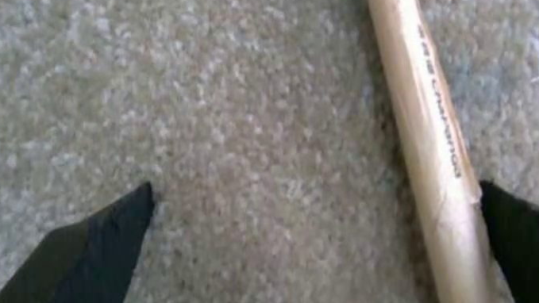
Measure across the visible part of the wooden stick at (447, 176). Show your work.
Physical size ≈ 1.8 cm
Edges: (412, 185), (472, 171)
Size in pixels = sqrt((472 - 412)^2 + (185 - 171)^2) = 62 px
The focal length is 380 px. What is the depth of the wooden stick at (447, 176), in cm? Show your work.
Depth = focal length * physical size / size in pixels = 380 * 1.8 / 62 = 11.0 cm
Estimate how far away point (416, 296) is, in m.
0.128
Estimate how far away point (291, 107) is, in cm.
13.5
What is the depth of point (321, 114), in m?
0.135
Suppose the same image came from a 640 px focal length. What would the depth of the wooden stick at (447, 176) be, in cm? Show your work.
Depth = focal length * physical size / size in pixels = 640 * 1.8 / 62 = 18.6 cm
